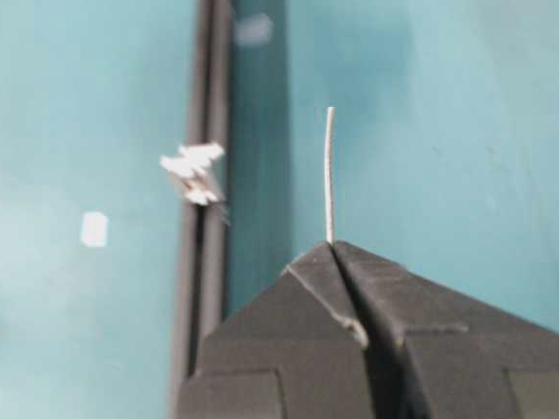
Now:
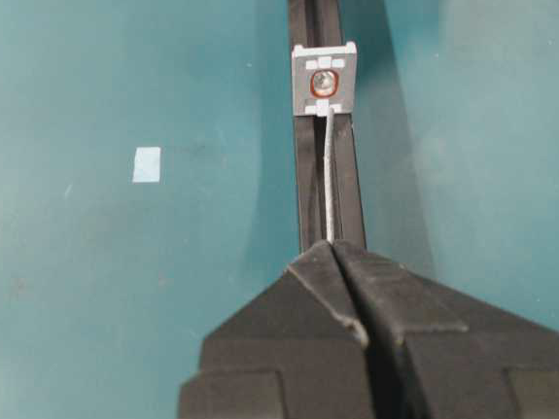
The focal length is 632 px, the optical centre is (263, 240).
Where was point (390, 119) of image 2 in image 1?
[282, 185]
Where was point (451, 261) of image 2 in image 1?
hidden
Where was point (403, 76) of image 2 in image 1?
[298, 146]
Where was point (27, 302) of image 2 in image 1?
[3, 342]
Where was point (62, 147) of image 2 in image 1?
[34, 216]
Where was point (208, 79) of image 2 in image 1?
[146, 154]
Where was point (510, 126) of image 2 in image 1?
[375, 189]
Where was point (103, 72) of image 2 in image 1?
[67, 151]
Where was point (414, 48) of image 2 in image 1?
[310, 120]
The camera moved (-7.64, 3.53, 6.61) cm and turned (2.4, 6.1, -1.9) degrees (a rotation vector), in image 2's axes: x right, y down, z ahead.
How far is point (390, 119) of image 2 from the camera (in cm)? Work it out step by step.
Same point in image 1: (282, 185)
Lens distortion: small
Without the rotation = (282, 185) rotated by (-2.4, -6.1, 1.9) degrees = (216, 211)
Disparity in x = 216 - 390 = -174 px
Pixels from centre = 216 - 263 = -47 px
Depth = (focal length * move right - pixels from centre * move ahead) / disparity = (632 * (-7.64) - (-47) * 6.61) / (-174) = (-4828.48 - (-310.67)) / (-174) = -4517.81 / (-174) = 26.0 cm
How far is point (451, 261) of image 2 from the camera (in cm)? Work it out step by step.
Same point in image 1: hidden, so can't triangulate
Depth by eye: about 22.2 cm
